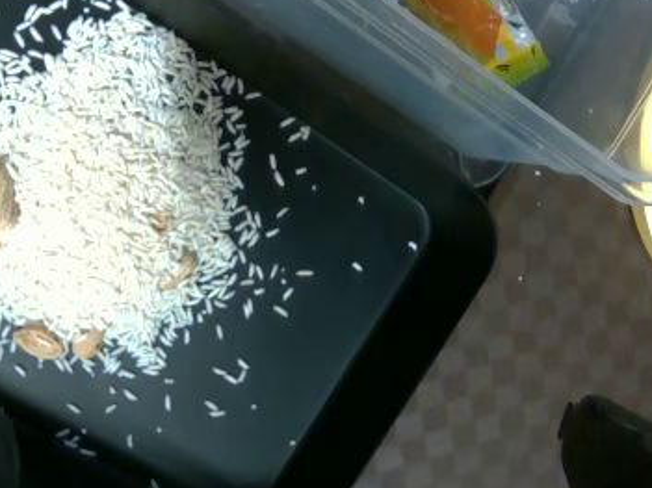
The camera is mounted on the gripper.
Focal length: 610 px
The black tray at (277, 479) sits 190 millimeters from the gripper's fingertips.
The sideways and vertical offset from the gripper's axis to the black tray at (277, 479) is 3 millimeters to the left and 149 millimeters down.
